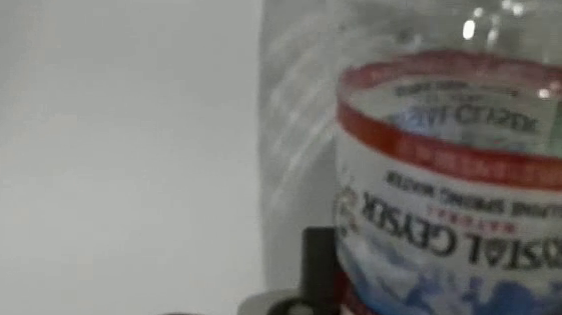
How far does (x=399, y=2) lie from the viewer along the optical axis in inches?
6.92

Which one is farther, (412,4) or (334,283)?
(412,4)

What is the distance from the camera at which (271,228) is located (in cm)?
19.0

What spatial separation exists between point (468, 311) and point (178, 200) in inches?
3.28

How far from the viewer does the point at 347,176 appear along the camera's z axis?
5.72 inches

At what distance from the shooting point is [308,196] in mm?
187

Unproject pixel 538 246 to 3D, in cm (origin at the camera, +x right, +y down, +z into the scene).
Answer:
(4.6, 1.6, 12.9)

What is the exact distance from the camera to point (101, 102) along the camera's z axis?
181 mm

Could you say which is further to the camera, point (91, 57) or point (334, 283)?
point (91, 57)

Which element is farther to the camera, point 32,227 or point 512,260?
point 32,227

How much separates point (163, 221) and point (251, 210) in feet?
0.07

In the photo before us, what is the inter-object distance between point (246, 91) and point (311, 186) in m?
0.03

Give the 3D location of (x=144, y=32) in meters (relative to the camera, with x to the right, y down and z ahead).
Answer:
(-0.032, -0.029, 0.176)

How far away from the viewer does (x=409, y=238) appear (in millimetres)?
135

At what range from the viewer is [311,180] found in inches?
7.31

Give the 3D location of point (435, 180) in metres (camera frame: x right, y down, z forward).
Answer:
(0.028, 0.004, 0.130)

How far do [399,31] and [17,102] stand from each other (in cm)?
9.4

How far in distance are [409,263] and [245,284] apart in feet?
0.23

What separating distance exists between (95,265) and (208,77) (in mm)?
59

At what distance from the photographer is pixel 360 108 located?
0.458ft

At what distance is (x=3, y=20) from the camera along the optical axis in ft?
0.58
